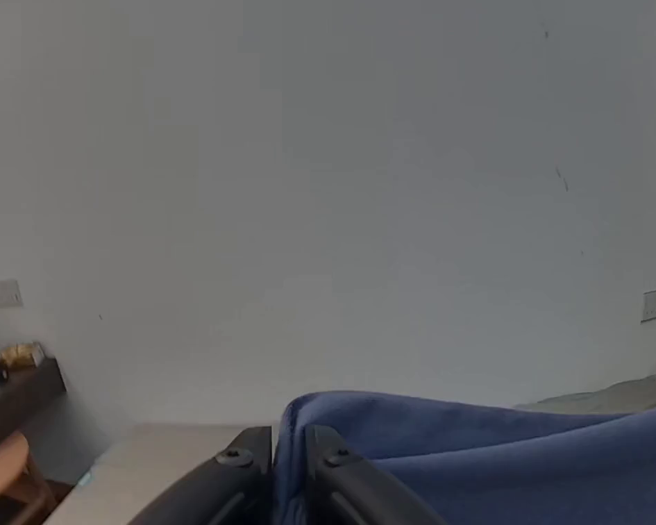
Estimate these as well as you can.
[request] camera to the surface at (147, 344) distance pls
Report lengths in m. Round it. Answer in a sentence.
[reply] In this image, the depth of the surface at (147, 344) is roughly 1.09 meters.
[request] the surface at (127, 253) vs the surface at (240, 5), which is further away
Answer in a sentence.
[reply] From the camera's viewpoint, the farther of the surface at (127, 253) and the surface at (240, 5) is the surface at (127, 253).
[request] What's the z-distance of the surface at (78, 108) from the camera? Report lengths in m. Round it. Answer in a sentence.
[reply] The distance between the lens and the surface at (78, 108) is 0.96 meters.
